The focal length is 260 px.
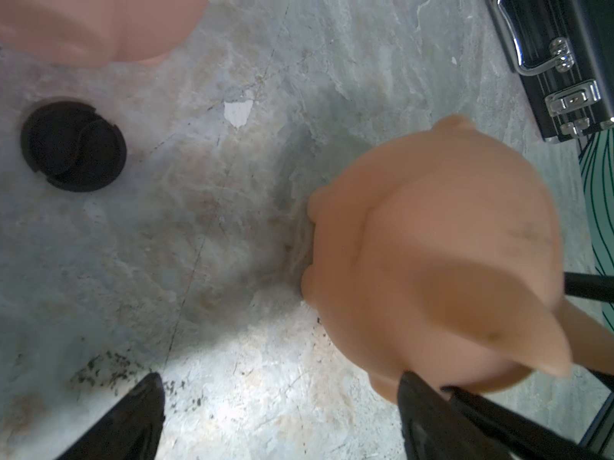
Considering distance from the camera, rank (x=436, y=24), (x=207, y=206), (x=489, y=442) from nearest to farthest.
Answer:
(x=489, y=442) < (x=207, y=206) < (x=436, y=24)

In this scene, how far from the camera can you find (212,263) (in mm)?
134

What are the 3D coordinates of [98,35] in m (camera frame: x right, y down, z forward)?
(-0.059, -0.051, 0.068)

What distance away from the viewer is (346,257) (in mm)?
121

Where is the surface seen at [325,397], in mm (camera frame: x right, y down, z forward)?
(11, 102, 167)

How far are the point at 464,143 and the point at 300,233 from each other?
0.093 metres

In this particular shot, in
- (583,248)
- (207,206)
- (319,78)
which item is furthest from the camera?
(583,248)

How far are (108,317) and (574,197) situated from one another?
0.612 m

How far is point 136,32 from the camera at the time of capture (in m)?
0.077

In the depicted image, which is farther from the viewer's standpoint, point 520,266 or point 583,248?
point 583,248

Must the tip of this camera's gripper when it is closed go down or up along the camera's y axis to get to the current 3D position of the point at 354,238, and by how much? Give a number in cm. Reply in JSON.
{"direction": "up", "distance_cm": 4.8}

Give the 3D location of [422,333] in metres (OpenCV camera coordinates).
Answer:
(0.042, 0.036, 0.100)

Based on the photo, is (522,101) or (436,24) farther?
(522,101)

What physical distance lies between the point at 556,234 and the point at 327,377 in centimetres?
13.5

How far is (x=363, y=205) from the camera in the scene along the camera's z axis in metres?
0.121

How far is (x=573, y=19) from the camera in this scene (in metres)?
0.305

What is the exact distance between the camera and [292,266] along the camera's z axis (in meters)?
0.161

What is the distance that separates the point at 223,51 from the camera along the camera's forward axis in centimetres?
14.7

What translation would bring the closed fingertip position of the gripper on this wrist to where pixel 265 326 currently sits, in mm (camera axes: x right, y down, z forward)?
(-15, 1, 55)

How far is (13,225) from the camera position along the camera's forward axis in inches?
3.62

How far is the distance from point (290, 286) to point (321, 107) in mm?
117

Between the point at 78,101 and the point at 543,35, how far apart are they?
1.464 ft

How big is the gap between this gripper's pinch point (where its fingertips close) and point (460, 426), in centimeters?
5.5

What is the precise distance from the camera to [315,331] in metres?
0.167

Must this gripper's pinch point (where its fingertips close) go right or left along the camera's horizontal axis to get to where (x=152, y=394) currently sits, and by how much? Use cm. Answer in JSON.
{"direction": "left", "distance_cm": 4.0}

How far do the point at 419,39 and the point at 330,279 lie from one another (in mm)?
245

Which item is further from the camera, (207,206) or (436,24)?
(436,24)
